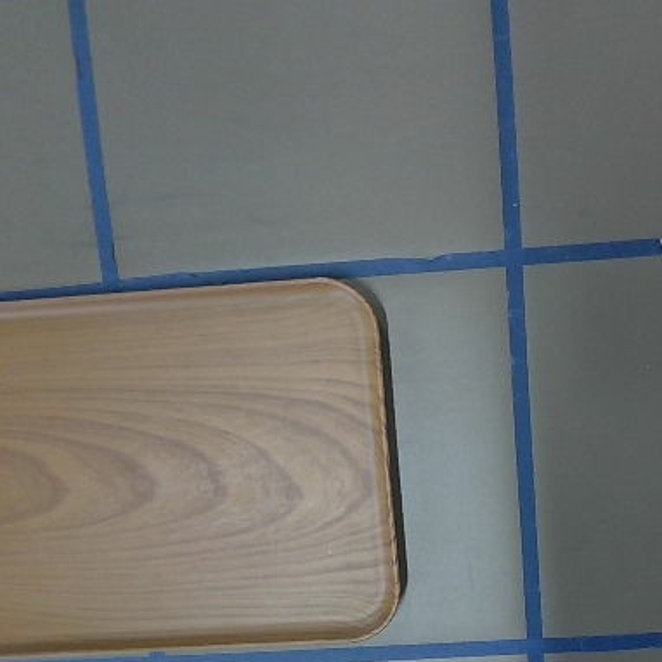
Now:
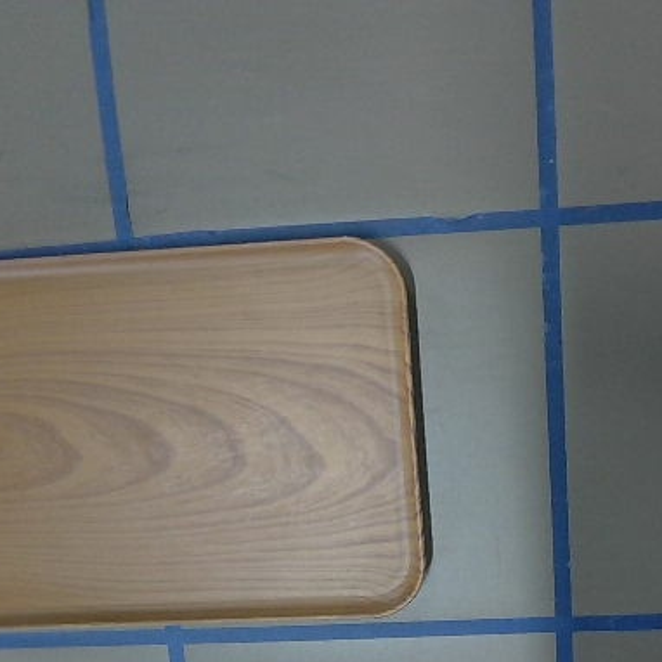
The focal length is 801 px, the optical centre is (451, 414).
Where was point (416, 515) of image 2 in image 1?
[391, 542]
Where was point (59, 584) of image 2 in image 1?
[47, 614]
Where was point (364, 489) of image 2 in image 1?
[341, 518]
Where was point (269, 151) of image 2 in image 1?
[247, 197]
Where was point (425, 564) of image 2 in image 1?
[400, 589]
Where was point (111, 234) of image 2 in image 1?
[97, 277]
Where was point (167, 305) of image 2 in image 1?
[151, 344]
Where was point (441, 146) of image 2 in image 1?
[410, 191]
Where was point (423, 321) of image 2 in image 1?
[396, 356]
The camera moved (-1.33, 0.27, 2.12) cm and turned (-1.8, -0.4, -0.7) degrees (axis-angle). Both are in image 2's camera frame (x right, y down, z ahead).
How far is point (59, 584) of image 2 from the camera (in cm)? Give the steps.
Match in image 1: (47, 614)
Lens distortion: small
With the camera's turn undone = (47, 614) rotated by (1.8, 0.4, 0.7) degrees = (55, 582)
Shift in x = 55 - 59 = -4 px, too small to triangulate
Depth by eye ≈ 50.0 cm
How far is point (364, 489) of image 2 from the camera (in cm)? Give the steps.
Match in image 1: (341, 518)
Lens distortion: small
With the camera's turn undone = (341, 518) rotated by (1.8, 0.4, 0.7) degrees = (346, 491)
Shift in x = 346 - 364 = -18 px
Pixels from centre = 346 - 451 = -105 px
Depth = (focal length * move right - pixels from centre * move ahead) / shift = (801 * (-1.33) - (-105) * 2.12) / (-18) = (-1065.33 - (-222.6)) / (-18) = -842.73 / (-18) = 46.8 cm
